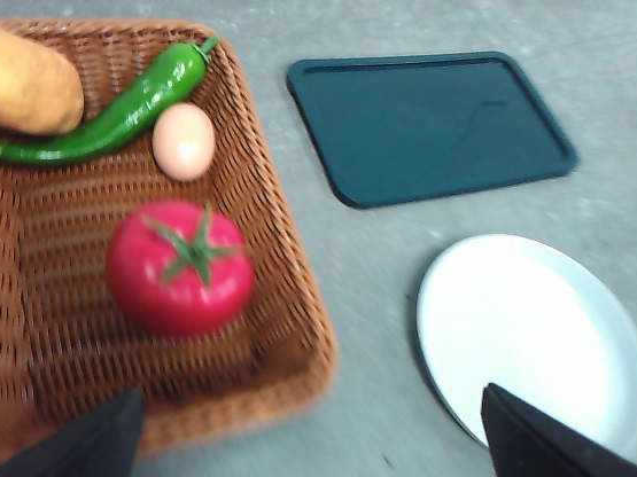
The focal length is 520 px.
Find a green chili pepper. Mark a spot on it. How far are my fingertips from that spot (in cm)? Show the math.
Where the fingertips would meet: pixel (318, 401), depth ≈ 12.3 cm
Green chili pepper: pixel (110, 115), depth ≈ 36.3 cm
Ahead = object depth - fingertip depth = 36.3 - 12.3 = 24.0 cm
Right of the fingertips ≈ -14.2 cm
Down from the fingertips ≈ -14.1 cm
Straight-line distance = √(ahead² + right² + down²) = √(24.0² + (-14.2)² + (-14.1)²) = 31.2 cm
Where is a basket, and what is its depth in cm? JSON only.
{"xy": [7, 333], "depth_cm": 29.5}
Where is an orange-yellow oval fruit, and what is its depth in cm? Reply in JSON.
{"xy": [9, 80], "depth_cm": 29.6}
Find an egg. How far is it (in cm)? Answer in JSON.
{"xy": [184, 141], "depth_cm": 35.5}
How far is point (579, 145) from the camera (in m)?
0.54
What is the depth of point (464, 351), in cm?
38.7
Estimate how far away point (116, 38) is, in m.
0.37
